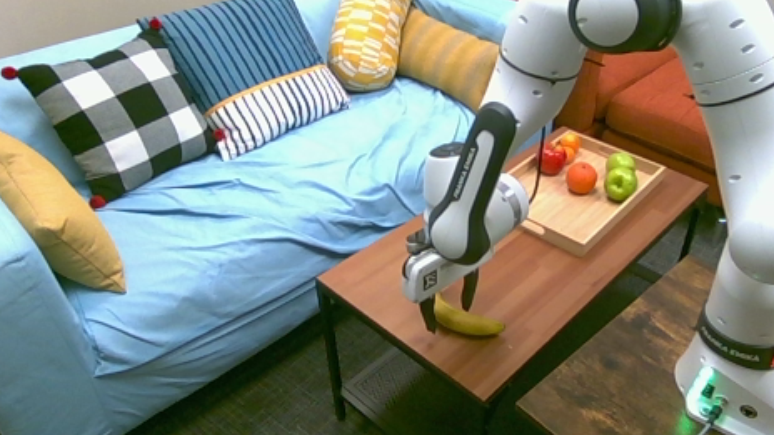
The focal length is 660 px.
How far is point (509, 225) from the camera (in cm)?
99.5
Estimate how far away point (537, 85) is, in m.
0.866
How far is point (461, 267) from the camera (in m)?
1.160
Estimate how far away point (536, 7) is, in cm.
82.8
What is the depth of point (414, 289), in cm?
109.1
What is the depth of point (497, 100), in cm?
88.2
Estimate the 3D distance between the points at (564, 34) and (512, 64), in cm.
7.8
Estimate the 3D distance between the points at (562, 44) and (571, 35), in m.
0.014
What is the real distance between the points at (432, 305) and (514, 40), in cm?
50.1
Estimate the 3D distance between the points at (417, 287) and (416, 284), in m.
0.008
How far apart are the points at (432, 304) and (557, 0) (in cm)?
56.6
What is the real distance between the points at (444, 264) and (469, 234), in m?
0.198
